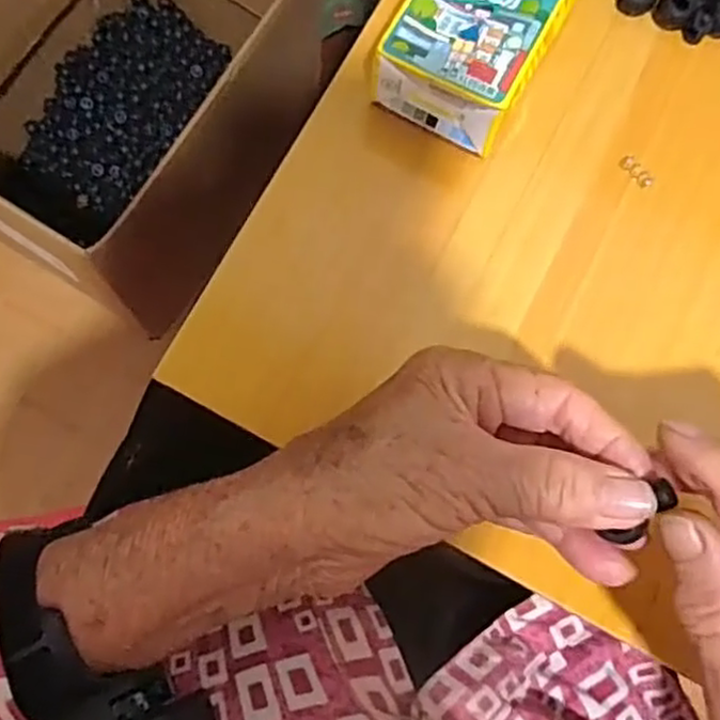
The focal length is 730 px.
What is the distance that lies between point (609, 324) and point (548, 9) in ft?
0.463

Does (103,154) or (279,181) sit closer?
(279,181)

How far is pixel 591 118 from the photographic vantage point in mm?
360

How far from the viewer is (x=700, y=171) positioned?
358mm

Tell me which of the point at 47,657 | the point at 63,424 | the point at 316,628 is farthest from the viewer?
the point at 63,424

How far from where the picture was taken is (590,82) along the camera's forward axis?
1.200ft

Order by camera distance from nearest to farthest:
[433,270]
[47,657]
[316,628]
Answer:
[47,657] → [316,628] → [433,270]

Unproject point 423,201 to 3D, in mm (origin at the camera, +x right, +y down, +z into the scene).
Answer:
(29, -75, 345)

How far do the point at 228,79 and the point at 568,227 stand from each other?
0.376 meters

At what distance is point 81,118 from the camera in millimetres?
843

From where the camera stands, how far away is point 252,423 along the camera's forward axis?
12.68 inches

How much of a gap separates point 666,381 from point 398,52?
0.611 feet

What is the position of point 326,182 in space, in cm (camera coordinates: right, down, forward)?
(-1.6, -8.4, 34.1)

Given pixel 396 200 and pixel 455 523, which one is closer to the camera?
pixel 455 523

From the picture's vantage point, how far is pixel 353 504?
22.6 cm

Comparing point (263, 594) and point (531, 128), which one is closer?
point (263, 594)

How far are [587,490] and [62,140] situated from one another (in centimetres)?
80.3

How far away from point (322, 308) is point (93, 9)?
0.716 m

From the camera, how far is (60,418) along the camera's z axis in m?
0.825

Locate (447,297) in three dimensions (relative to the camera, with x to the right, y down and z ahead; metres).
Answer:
(0.039, -0.029, 0.336)

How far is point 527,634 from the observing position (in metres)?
0.350

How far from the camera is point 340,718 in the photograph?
0.269 metres

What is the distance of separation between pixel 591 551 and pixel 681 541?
0.113ft
